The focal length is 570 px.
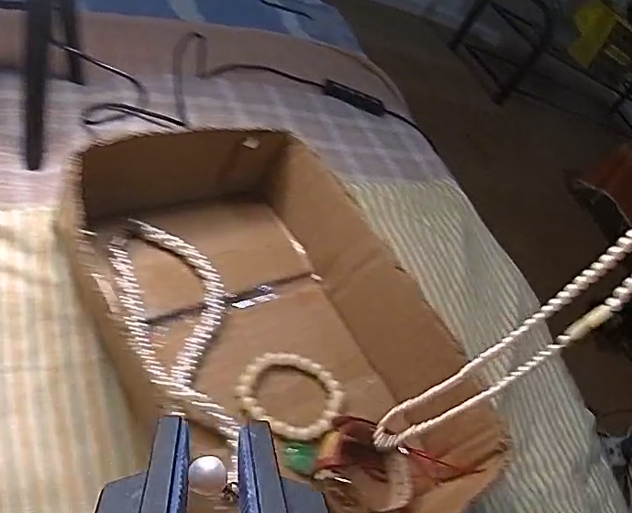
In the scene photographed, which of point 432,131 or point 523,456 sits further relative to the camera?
point 432,131

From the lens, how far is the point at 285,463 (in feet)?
0.951

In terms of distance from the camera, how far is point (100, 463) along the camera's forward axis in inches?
9.69

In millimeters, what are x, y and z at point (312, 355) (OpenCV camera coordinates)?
(-2, 61, 348)

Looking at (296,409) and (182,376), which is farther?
(296,409)

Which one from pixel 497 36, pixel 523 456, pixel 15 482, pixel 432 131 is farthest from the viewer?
pixel 497 36

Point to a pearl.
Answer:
[207, 474]

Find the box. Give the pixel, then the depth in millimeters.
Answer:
(391, 282), 352 millimeters

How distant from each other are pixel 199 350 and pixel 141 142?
12.4cm

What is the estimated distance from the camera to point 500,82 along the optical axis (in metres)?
1.885

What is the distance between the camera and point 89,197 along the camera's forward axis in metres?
0.311

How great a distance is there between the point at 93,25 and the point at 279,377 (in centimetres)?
38.4

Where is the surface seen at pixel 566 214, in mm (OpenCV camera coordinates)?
(751, -130, 1568)

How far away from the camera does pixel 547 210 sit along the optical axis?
4.979ft

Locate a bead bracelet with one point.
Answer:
[288, 394]

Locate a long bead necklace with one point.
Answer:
[527,346]

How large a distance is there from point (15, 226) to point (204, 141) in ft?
0.420

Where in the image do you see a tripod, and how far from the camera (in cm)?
(31, 17), 30.3 cm

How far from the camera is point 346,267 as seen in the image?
1.224ft

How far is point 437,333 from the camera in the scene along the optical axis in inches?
13.14

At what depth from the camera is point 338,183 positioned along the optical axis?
1.212ft

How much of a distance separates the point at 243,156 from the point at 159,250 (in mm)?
89

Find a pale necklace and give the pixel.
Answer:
(182, 308)
